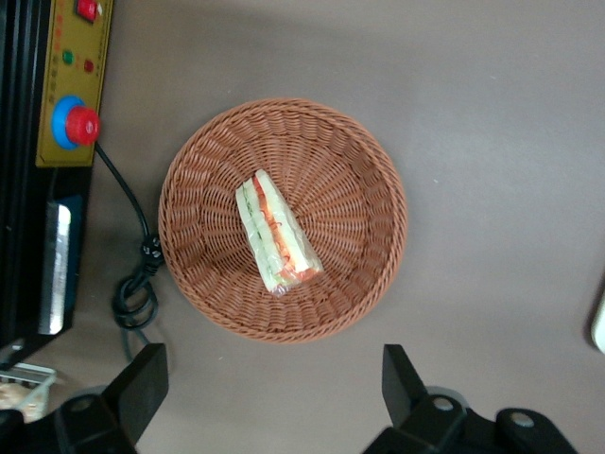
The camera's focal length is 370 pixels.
Q: Tell me which way, left or right, the TCP should go for the sandwich at pixel (277, 233).
A: left
Q: Which horizontal and vertical shift centers the end effector on the basket at pixel (360, 170)? No need to be exact.
A: right 8 cm / up 8 cm
Q: Moving forward 20 cm along where it's aimed, does the hand stay short of the basket at pixel (360, 170)?
A: yes
